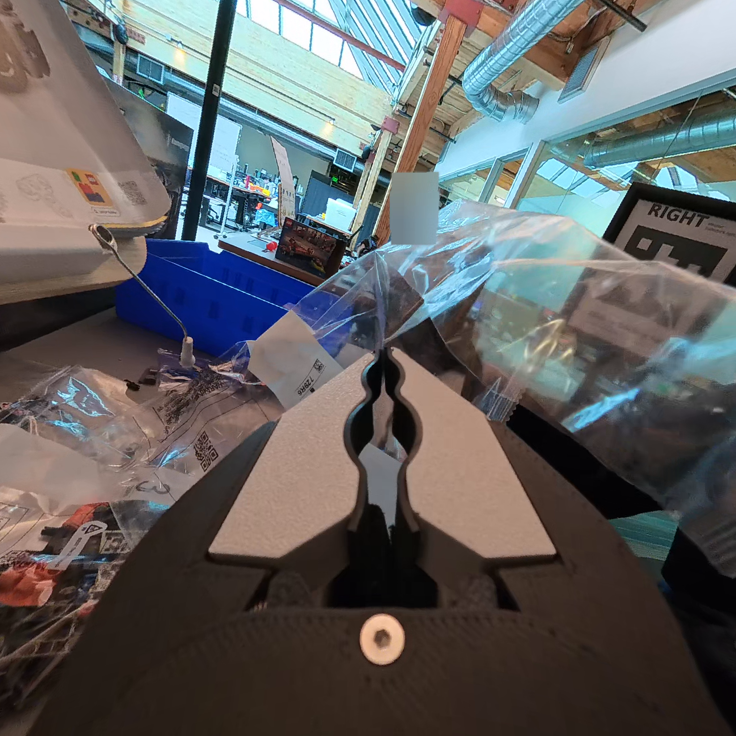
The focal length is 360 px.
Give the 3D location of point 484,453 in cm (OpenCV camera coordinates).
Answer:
(2.8, 2.1, 8.2)

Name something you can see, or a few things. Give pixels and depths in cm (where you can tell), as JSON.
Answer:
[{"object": "blue plastic bin", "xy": [216, 299], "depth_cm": 46.9}, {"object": "clear plastic bag", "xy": [606, 332]}]

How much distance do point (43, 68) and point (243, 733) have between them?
27.1 centimetres

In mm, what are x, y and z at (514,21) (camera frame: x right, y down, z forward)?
(1138, -2598, 2861)

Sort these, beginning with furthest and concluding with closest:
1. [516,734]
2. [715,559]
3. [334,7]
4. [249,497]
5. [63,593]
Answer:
1. [334,7]
2. [63,593]
3. [715,559]
4. [249,497]
5. [516,734]

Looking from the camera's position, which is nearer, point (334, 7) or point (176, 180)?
point (176, 180)

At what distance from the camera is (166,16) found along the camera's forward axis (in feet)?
17.753

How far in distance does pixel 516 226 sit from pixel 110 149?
216 millimetres

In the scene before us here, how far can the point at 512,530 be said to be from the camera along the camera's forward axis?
6.4cm

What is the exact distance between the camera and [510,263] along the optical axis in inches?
6.89

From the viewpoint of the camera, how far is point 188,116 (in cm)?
456.5

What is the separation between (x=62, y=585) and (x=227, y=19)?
5.424ft

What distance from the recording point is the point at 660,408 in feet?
0.478

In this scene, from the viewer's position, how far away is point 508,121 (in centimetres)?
471.2

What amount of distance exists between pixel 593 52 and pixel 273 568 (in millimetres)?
4676

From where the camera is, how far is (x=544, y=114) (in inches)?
153.41

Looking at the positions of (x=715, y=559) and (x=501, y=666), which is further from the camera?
(x=715, y=559)

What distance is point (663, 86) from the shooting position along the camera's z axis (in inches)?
94.59
